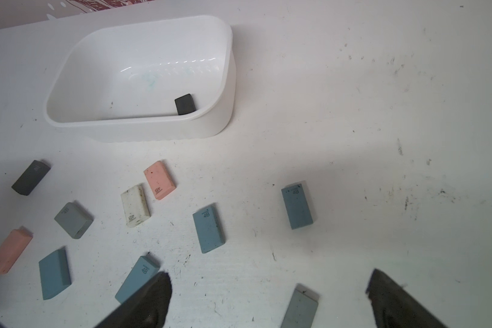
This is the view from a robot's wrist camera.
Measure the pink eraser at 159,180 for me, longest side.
It comes to about 0.05 m.

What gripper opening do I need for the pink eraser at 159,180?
0.03 m or so.

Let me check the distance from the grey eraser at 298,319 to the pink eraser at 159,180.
~0.22 m

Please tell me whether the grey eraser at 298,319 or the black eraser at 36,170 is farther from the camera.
Farther: the black eraser

